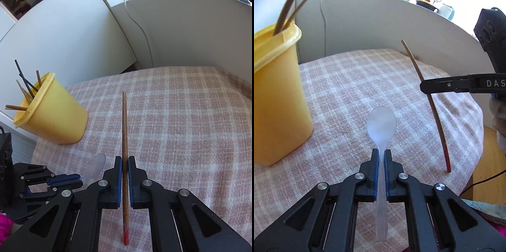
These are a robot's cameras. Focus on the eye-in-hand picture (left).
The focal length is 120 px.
how far is it the single brown chopstick at [124, 124] to the cup at [55, 118]
(in centimeters) Answer in JSON.
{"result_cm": 12.5}
how far is it the spot at pixel [169, 172] to the spot at pixel [149, 142]
(in centimeters) Answer in JSON.
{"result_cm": 5.6}
how far is it the spot at pixel [150, 33] to the spot at pixel [169, 127]
(in centimeters) Answer in JSON.
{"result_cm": 31.9}
